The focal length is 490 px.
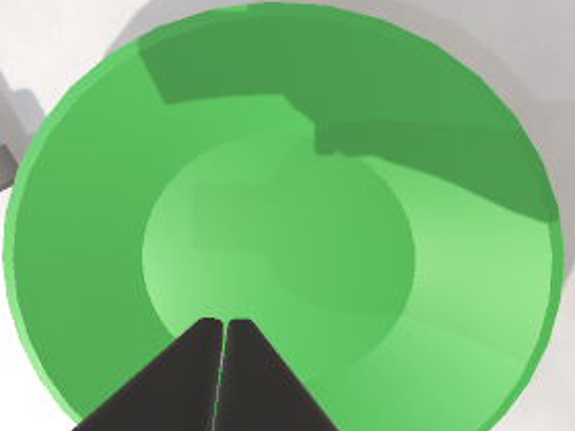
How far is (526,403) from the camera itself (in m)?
0.176

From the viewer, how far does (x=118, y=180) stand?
13.9 centimetres

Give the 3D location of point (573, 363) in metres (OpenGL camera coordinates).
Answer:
(0.096, -0.050, -0.171)

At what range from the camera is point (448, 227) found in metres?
0.145

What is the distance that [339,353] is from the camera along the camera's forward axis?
165 millimetres

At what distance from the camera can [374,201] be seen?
5.81 inches

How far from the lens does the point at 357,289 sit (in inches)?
6.20

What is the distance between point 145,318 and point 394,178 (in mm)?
91

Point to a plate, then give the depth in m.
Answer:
[291,221], 0.150 m

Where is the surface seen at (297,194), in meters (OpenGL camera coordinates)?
(0.003, 0.006, -0.147)

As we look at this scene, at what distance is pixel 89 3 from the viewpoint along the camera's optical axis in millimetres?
133

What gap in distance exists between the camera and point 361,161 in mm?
144
